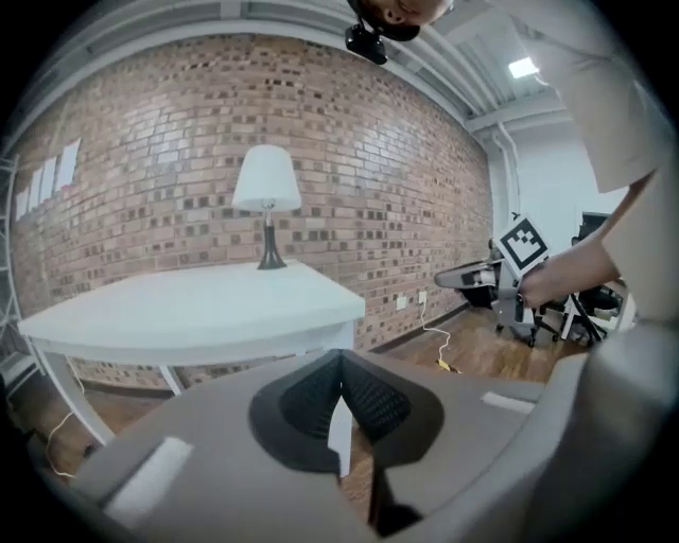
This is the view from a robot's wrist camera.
Distance of the surface at (405, 258) from the lens?
42.9 inches
Would you say the surface at (433, 200) or the surface at (329, 195) is farther from the camera?
the surface at (433, 200)
Is the surface at (403, 173) nearer to the point the photo was taken from than the surface at (336, 133)? Reply YES or NO.
NO
Camera-to-surface at (202, 178) range?
20.7 inches
